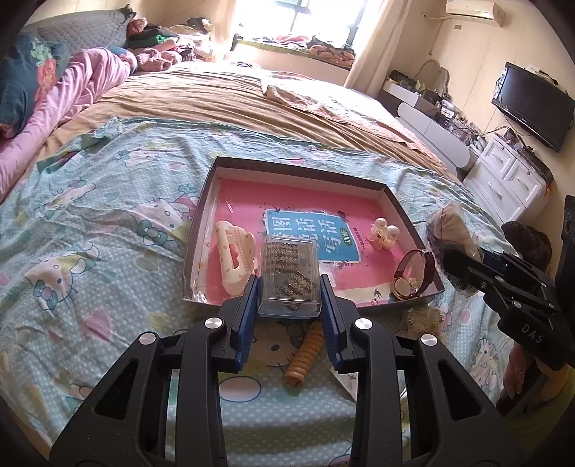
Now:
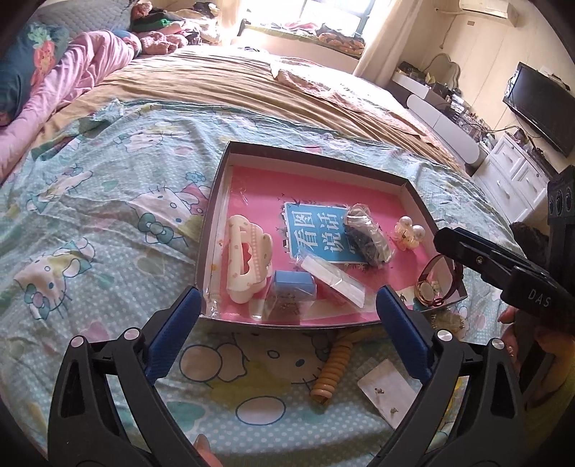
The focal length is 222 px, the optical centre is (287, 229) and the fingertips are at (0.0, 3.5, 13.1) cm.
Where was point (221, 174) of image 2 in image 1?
[208, 186]
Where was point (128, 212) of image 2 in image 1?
[128, 219]
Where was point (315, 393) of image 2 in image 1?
[288, 375]
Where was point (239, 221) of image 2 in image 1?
[224, 226]
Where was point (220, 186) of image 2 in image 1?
[208, 197]
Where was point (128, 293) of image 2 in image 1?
[128, 286]
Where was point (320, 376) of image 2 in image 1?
[293, 360]
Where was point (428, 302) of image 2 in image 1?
[404, 297]
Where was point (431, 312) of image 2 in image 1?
[406, 306]
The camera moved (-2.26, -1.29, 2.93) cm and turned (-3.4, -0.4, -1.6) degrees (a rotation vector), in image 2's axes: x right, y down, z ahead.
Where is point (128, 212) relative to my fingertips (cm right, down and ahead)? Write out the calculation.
In image 1: (128, 219)
Lens distortion: large, but it has little effect on this depth
Corrected for the turn = (128, 219) rotated by (3.4, 0.4, 1.6) degrees = (130, 201)
Parallax in y = 201 − 212 = -11 px
Pixels from centre = 201 − 229 = -28 px
Depth = (focal length × move down − pixels from centre × move ahead) / parallax = (222 × (-1.29) − (-28) × 2.93) / (-11) = (-286.38 − (-82.04)) / (-11) = -204.34 / (-11) = 18.6 cm
Right of the camera ≈ -16.4 cm
Down from the camera ≈ -1.7 cm
From the fingertips = (right, down, depth) − fingertips = (-16.4, -1.7, 18.6) − (0.0, 3.5, 13.1) = (-16.4, -5.2, 5.5) cm
Would the fingertips close on that exact spot? no
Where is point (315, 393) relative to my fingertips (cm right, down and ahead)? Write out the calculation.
In image 1: (288, 375)
Lens distortion: too large to triangulate
Depth ≈ 13.4 cm
Right of the camera ≈ 2.2 cm
Down from the camera ≈ 12.5 cm
From the fingertips = (right, down, depth) − fingertips = (2.2, 12.5, 13.4) − (0.0, 3.5, 13.1) = (2.2, 9.0, 0.3) cm
Would the fingertips close on that exact spot? no
